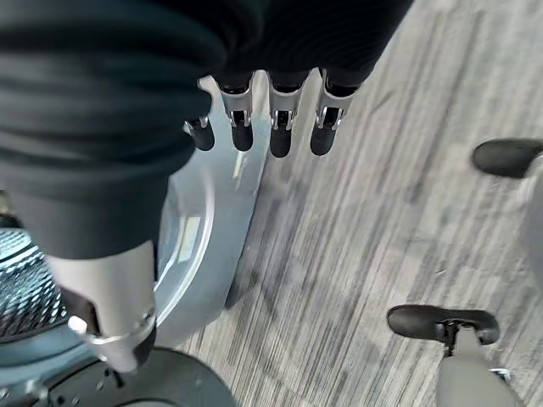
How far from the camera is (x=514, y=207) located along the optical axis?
0.47m

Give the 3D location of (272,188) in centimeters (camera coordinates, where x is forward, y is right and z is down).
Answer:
(65.8, 3.4, -6.6)

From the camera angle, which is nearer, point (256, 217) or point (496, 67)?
point (496, 67)

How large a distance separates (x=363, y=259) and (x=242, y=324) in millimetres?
374

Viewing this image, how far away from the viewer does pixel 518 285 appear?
47.4cm

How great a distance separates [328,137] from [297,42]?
0.09 meters

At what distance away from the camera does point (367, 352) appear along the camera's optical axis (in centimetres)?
59.1

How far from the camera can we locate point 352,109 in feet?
1.86

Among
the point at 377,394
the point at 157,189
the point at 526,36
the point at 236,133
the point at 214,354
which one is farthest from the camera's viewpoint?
the point at 214,354

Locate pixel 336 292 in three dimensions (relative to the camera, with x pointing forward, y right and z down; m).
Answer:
(0.613, 0.176, 0.175)

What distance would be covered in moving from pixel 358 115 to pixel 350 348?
511 mm

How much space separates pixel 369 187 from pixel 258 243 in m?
0.30

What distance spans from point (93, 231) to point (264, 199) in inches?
24.38

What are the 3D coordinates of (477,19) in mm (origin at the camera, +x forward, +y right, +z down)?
(473, 389, -350)

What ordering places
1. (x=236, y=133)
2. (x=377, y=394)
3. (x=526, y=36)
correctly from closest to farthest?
(x=236, y=133) < (x=526, y=36) < (x=377, y=394)

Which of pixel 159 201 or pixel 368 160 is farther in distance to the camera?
pixel 368 160

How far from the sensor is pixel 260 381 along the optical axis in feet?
2.38

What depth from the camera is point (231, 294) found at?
746 millimetres

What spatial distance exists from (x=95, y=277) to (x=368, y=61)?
0.315 ft

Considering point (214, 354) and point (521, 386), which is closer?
point (521, 386)

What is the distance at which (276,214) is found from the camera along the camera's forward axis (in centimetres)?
66.1

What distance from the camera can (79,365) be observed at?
375mm

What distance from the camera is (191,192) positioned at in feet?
1.46
